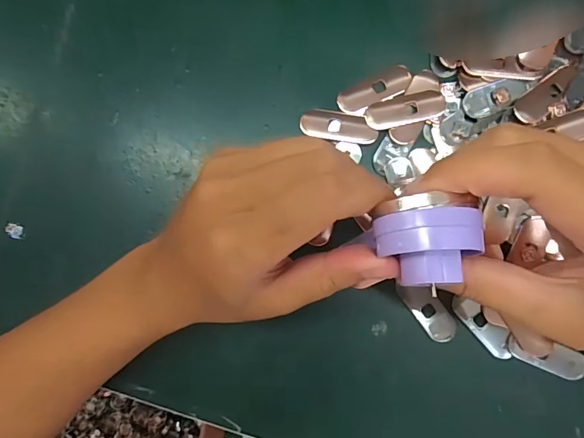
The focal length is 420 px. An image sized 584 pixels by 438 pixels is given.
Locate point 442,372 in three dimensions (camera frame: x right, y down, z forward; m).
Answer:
(0.095, 0.097, 0.268)

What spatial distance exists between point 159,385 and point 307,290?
0.513 feet

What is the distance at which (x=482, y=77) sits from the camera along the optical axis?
0.270 m

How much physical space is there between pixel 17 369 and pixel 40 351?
0.065 feet

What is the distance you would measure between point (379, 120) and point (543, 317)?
0.158 meters

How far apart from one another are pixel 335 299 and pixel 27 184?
0.226m

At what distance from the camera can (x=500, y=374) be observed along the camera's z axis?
0.265 meters

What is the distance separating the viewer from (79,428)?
94.4 cm

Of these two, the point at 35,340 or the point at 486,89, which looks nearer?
the point at 35,340

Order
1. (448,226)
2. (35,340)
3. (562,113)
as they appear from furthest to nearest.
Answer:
(562,113) > (35,340) > (448,226)

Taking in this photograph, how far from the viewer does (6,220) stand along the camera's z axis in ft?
0.943

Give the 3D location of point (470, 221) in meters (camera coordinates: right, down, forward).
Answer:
(0.064, 0.001, 0.151)

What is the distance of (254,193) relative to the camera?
0.508 ft

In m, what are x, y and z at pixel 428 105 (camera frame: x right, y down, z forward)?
(0.087, -0.072, 0.270)

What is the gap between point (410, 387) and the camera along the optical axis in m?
0.271

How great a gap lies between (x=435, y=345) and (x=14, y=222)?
0.949ft

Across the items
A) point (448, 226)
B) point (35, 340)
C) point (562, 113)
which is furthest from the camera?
point (562, 113)

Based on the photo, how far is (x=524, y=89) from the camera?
0.268 m

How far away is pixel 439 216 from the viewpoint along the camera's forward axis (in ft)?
0.493

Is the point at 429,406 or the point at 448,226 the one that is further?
the point at 429,406

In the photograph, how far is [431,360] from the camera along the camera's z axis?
10.57 inches

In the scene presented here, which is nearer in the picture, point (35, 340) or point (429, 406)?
point (35, 340)

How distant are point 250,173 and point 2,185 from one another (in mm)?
224
